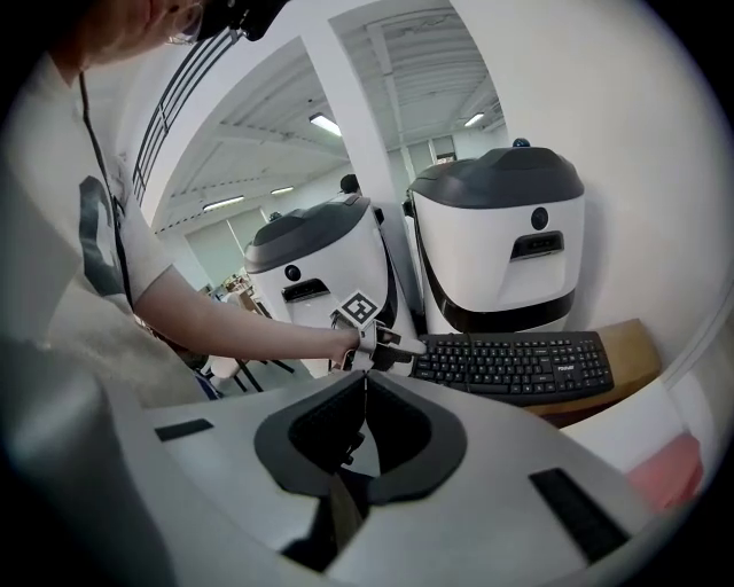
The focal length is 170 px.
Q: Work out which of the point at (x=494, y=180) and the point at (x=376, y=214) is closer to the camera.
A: The point at (x=494, y=180).
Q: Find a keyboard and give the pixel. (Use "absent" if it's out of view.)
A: (x=515, y=364)
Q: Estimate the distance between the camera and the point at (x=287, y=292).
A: Roughly 550 mm.
